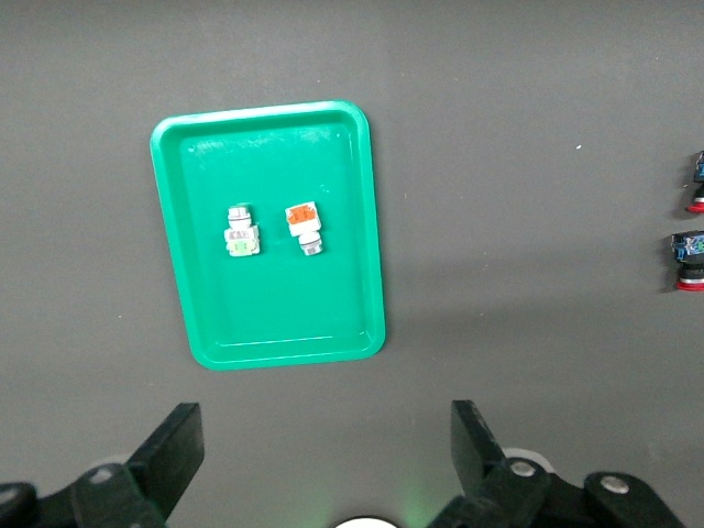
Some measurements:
> What is the fingertip distance to the green tray seen at (274, 312)? No need to be exact.
43 cm
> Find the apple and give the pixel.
apple not visible
